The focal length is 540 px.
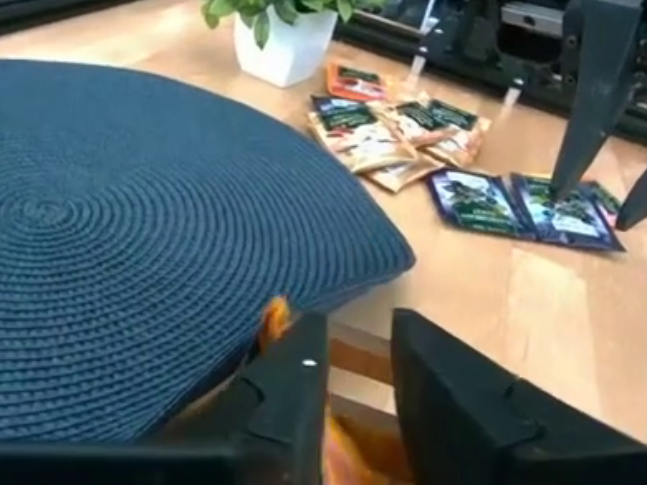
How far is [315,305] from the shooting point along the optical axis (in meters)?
0.252

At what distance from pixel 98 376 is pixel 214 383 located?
0.147 feet

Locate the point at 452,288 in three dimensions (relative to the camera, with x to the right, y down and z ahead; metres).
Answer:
(0.072, 0.026, 0.307)

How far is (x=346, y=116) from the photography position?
418 millimetres

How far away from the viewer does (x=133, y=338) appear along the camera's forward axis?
8.62 inches

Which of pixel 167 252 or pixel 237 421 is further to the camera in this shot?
pixel 167 252

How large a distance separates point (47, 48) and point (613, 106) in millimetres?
417

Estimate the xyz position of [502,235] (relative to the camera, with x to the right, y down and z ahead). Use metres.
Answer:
(0.118, -0.004, 0.364)

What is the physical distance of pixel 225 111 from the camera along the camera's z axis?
1.296 ft

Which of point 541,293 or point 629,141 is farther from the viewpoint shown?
point 629,141

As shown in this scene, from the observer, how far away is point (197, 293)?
9.75 inches

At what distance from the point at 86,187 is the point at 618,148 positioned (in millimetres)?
507

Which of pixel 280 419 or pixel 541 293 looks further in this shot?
pixel 541 293

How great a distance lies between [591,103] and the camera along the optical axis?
22.3 cm

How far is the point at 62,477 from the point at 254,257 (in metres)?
0.244

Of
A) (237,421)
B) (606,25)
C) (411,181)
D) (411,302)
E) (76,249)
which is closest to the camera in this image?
(237,421)

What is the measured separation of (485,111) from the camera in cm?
54.7

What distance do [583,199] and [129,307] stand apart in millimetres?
346

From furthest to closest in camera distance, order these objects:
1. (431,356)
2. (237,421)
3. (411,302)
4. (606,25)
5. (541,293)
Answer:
(541,293) → (411,302) → (606,25) → (431,356) → (237,421)

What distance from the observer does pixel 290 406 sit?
0.225 ft

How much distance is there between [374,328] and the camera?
26.7 centimetres

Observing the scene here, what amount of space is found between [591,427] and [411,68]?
0.580 metres

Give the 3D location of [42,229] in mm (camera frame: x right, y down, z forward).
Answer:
(-139, -6, 257)
